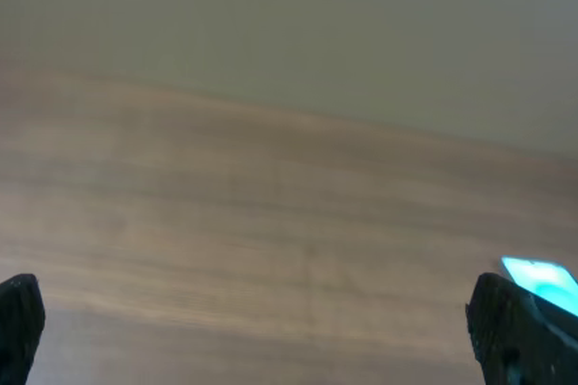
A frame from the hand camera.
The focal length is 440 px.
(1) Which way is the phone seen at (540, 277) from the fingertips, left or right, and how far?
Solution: Something like 26.6 cm to the right.
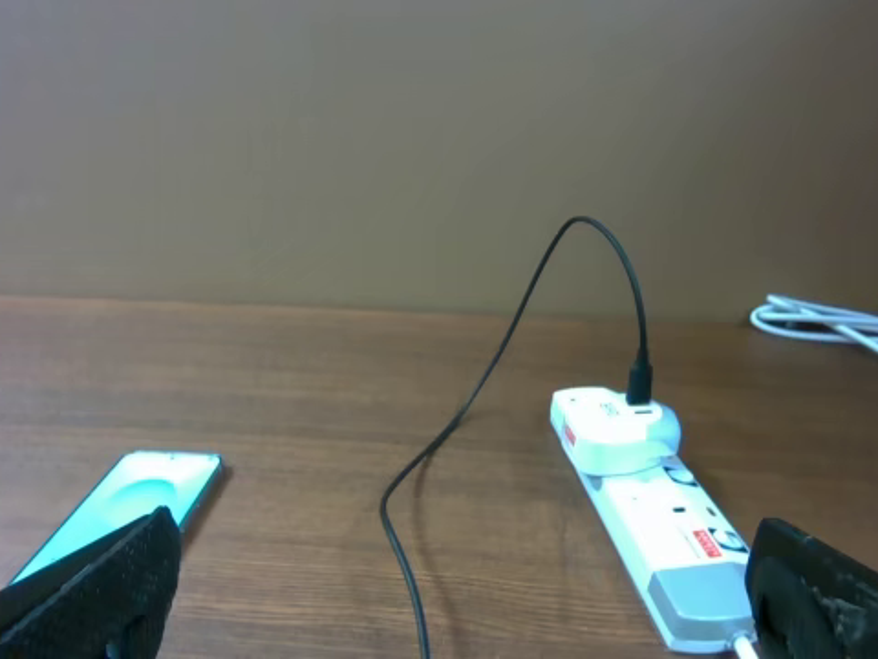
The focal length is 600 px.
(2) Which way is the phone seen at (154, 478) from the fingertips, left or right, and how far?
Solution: Something like 19.6 cm to the left.
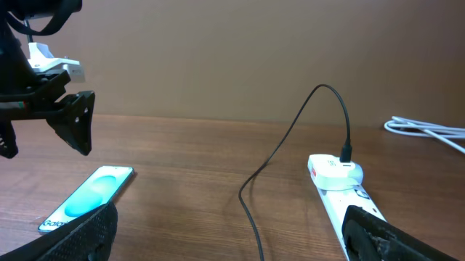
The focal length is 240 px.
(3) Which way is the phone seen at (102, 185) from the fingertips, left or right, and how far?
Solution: Something like 21.3 cm to the left.
